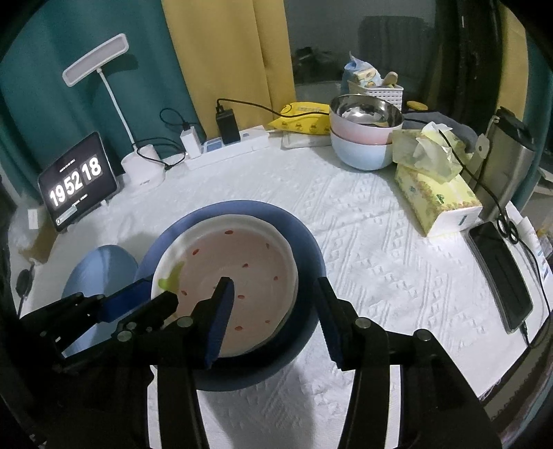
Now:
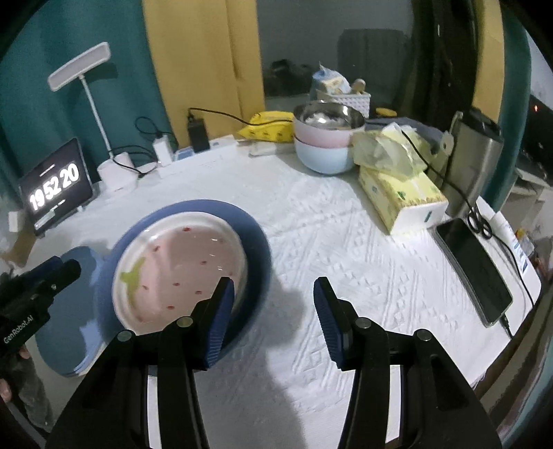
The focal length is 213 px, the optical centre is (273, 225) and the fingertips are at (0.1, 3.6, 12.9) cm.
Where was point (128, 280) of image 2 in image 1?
[166, 285]
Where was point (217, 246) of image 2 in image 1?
[262, 250]
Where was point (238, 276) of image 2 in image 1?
[289, 282]
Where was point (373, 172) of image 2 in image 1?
[412, 172]
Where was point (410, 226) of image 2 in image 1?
[445, 229]
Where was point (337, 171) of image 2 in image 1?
[374, 168]
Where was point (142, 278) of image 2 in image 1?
[181, 283]
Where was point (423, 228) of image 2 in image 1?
[457, 231]
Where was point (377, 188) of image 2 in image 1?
[416, 189]
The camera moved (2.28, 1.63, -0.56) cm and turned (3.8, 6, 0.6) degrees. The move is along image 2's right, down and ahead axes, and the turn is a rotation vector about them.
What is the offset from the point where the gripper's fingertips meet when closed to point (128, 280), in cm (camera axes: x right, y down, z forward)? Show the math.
In image 1: (166, 285)
Lens distortion: too large to triangulate
Depth ≈ 15.7 cm
Right of the camera ≈ -13.3 cm
Down from the camera ≈ 5.0 cm
From the fingertips = (right, down, depth) - fingertips = (-13.3, 5.0, 15.7) - (0.1, 3.6, 12.9) = (-13.4, 1.4, 2.8) cm
Between the fingers? no
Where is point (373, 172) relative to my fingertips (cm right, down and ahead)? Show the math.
In image 1: (412, 172)
Lens distortion: too large to triangulate
Depth ≈ 26.6 cm
Right of the camera ≈ 13.9 cm
Down from the camera ≈ -7.4 cm
From the fingertips = (right, down, depth) - fingertips = (13.9, -7.4, 26.6) - (0.1, 3.6, 12.9) = (13.8, -11.0, 13.7) cm
Between the fingers? no
